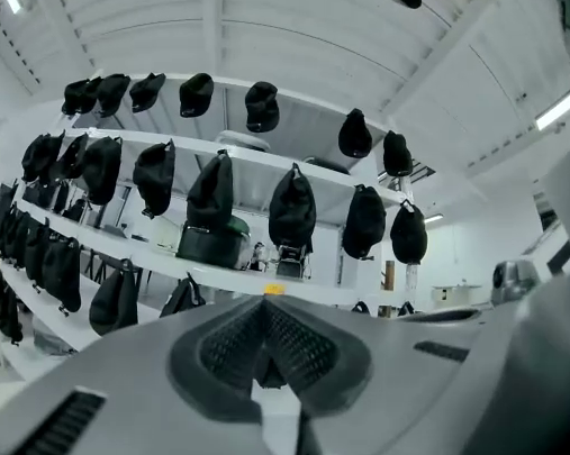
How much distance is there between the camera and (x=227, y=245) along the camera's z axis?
66.0 centimetres

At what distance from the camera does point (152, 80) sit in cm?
43.7

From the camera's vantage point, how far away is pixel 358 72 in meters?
1.22

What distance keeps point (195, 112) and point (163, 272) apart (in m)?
0.58

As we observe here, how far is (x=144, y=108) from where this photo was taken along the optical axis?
17.95 inches

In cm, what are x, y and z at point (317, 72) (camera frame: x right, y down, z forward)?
(37.2, -148.7, 127.1)

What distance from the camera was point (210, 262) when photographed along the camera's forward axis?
62.3 centimetres

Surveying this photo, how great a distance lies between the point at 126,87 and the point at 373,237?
1.26m

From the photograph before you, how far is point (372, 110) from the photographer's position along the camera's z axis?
1.61m

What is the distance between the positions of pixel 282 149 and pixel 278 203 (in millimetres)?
780

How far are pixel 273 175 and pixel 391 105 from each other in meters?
1.85

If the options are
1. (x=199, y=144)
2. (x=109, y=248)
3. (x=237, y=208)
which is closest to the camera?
(x=109, y=248)

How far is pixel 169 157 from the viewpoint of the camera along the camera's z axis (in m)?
0.43

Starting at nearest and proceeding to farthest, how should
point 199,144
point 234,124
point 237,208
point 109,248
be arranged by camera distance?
point 109,248, point 199,144, point 234,124, point 237,208

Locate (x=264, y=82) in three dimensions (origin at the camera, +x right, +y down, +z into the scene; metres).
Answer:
(-0.063, -0.576, 0.534)

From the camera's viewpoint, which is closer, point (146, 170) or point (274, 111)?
point (146, 170)

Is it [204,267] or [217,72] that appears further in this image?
[217,72]

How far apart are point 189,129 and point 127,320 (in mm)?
1156

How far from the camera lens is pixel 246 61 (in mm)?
1159

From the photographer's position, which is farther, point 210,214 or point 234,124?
point 234,124

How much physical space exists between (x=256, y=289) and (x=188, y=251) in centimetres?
34.3

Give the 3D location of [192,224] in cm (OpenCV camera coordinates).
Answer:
(-25.0, -0.6, 42.0)

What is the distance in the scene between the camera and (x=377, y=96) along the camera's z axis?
1.43m
